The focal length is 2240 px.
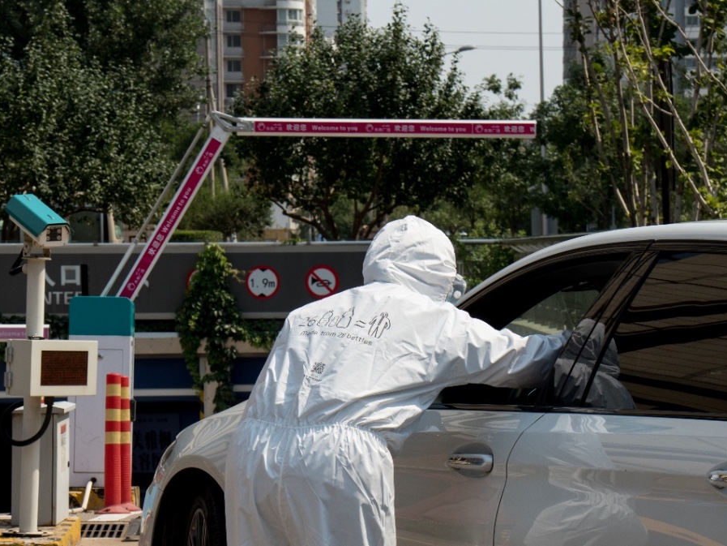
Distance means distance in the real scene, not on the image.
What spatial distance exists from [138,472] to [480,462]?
83.3 feet

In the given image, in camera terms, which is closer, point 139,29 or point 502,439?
point 502,439

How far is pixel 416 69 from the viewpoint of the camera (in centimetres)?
5859

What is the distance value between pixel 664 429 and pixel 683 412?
0.22 feet

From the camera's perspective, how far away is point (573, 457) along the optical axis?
5.56m

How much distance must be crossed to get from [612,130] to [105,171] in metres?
35.6

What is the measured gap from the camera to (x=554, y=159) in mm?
72677

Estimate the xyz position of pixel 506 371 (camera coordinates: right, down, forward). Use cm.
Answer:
(41, 28, 634)

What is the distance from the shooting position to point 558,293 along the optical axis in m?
8.30

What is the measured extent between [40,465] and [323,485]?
8471 millimetres

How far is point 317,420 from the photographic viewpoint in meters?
6.36

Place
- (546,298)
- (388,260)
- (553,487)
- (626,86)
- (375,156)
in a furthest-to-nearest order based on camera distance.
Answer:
1. (375,156)
2. (626,86)
3. (546,298)
4. (388,260)
5. (553,487)

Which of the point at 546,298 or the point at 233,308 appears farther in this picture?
the point at 233,308

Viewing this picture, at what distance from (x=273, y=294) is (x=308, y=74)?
2991 cm

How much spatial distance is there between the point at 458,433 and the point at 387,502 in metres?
0.33

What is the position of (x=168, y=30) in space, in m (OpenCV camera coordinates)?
(-6.54, -8.15, 75.45)

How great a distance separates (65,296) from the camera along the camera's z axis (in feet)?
97.1

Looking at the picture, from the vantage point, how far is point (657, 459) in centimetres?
509

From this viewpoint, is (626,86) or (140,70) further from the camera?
(140,70)

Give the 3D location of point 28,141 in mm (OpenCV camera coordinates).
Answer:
(-8195, -3214, 54920)

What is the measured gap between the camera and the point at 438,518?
21.1 ft

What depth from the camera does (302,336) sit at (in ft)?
22.3

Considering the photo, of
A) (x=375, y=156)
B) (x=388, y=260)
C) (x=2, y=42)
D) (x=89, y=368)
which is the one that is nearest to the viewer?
(x=388, y=260)
